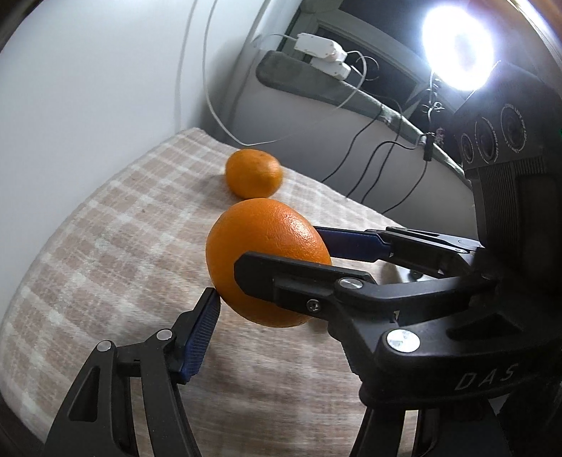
Seen from the camera, pixel (374, 226) lies at a depth of 37 cm.
The Euclidean distance from pixel (356, 199) to pixel (196, 74) measures 47 cm.
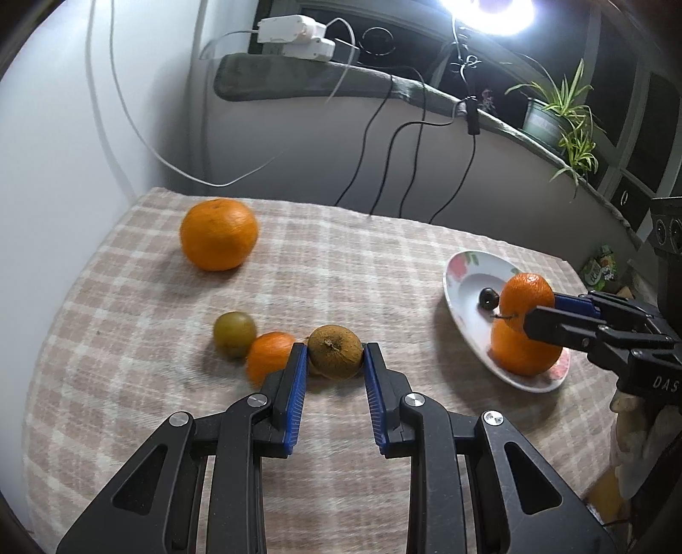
Seen from the camera, pixel (403, 148) lies at a depth of 41 cm.
The Euclidean distance from pixel (501, 111) to pixel (478, 216) measures 86 cm.
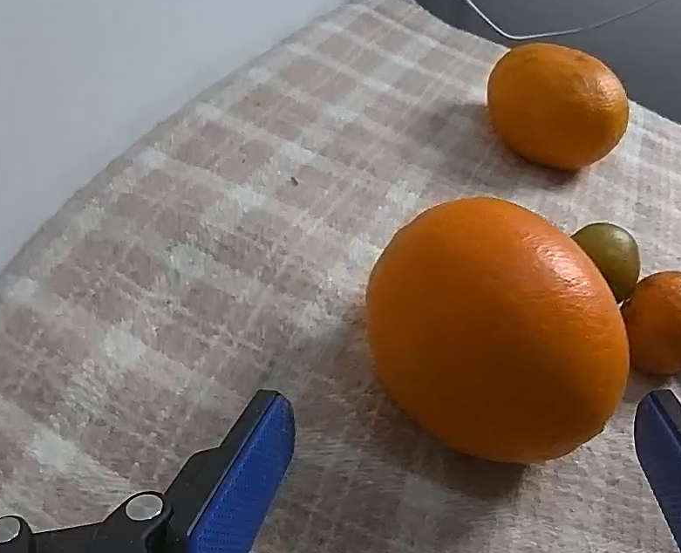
Seen from the camera, pixel (485, 448) lies at a depth of 13 cm.
The Euclidean distance from pixel (214, 423) to pixel (485, 448) measures 7 cm.
